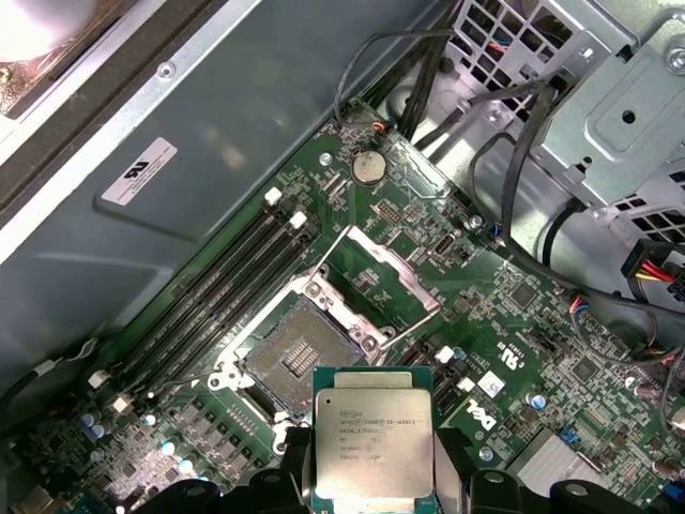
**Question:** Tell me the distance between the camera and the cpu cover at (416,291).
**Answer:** The picture puts the cpu cover at (416,291) at a depth of 25.9 centimeters.

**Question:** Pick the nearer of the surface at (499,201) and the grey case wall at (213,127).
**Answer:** When the surface at (499,201) and the grey case wall at (213,127) are compared by distance to the camera, the closer is the grey case wall at (213,127).

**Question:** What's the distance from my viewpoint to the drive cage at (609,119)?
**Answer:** The distance between the camera and the drive cage at (609,119) comes out to 18.2 centimeters.

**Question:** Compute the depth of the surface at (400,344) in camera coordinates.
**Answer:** Along the camera's viewing axis, the surface at (400,344) is 25.9 centimeters out.

